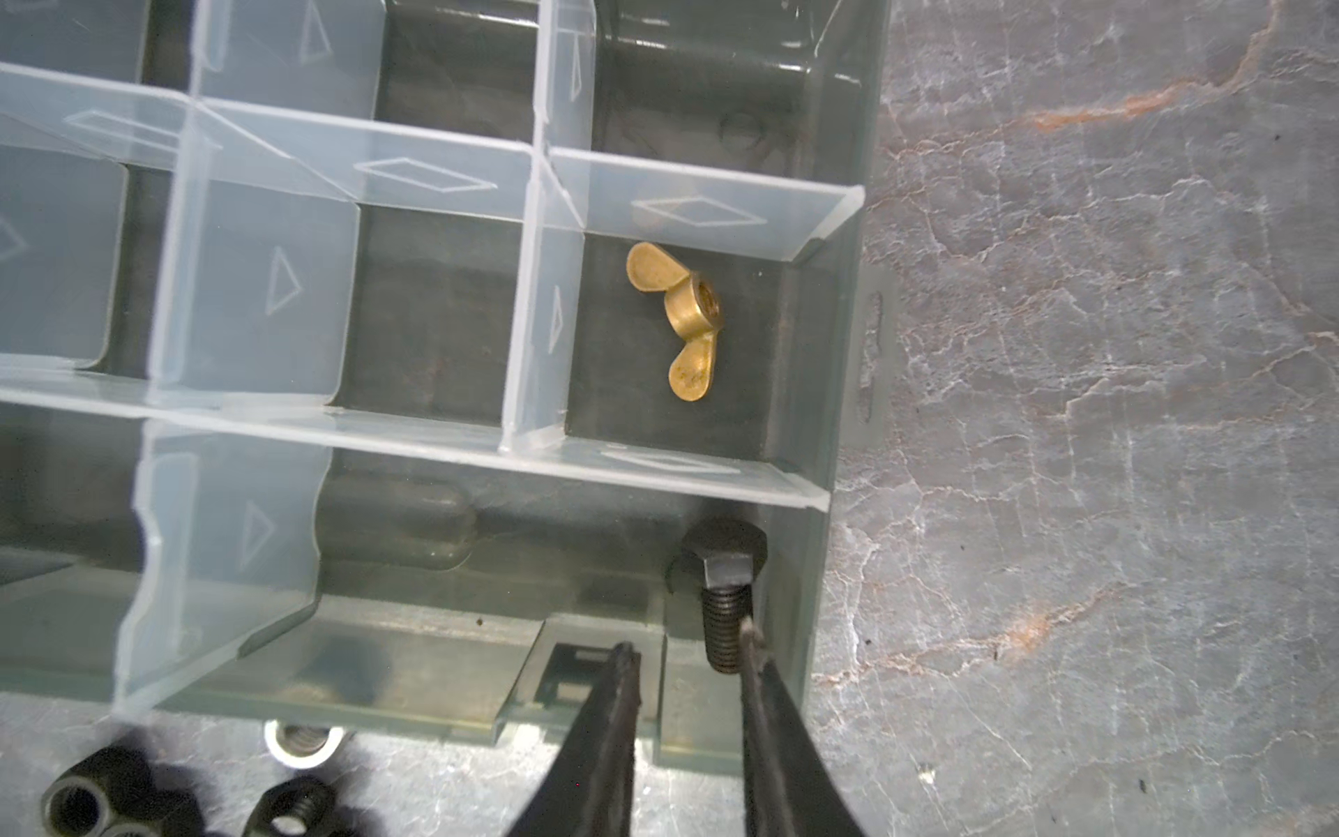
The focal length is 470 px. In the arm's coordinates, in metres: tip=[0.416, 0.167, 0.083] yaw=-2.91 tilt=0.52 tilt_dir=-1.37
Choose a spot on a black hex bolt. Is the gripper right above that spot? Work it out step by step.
Black hex bolt: at (724, 579)
Going straight down, the gripper lands at: (687, 581)
Error right in the picture ~ 0.009 m
Error up in the picture ~ 0.007 m
Picture right, in the arm's axes = (cos(yaw), sin(yaw)) = (cos(-2.91), sin(-2.91)) = (-0.973, -0.230)
Picture up, in the arm's axes = (-sin(yaw), cos(yaw)) = (0.230, -0.973)
Move = error right * picture right + error up * picture up = 0.009 * (-0.973, -0.230) + 0.007 * (0.230, -0.973) = (-0.007, -0.009) m
New position = tip + move = (0.416, 0.167) + (-0.007, -0.009) = (0.409, 0.158) m
Distance to move = sqrt((-0.007)**2 + (-0.009)**2) = 0.011 m
Lined up (within 0.02 m)? 0.011 < 0.02, so yes
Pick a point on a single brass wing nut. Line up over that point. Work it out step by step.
Single brass wing nut: at (681, 319)
Going straight down, the gripper lands at: (687, 581)
Error right in the picture ~ -0.004 m
Error up in the picture ~ 0.079 m
Picture right, in the arm's axes = (cos(yaw), sin(yaw)) = (cos(-2.91), sin(-2.91)) = (-0.973, -0.230)
Picture up, in the arm's axes = (-sin(yaw), cos(yaw)) = (0.230, -0.973)
Move = error right * picture right + error up * picture up = -0.004 * (-0.973, -0.230) + 0.079 * (0.230, -0.973) = (0.022, -0.076) m
New position = tip + move = (0.416, 0.167) + (0.022, -0.076) = (0.438, 0.091) m
Distance to move = sqrt(0.022**2 + (-0.076)**2) = 0.079 m
Already lined up (within 0.02 m)? 0.079 >= 0.02, so no
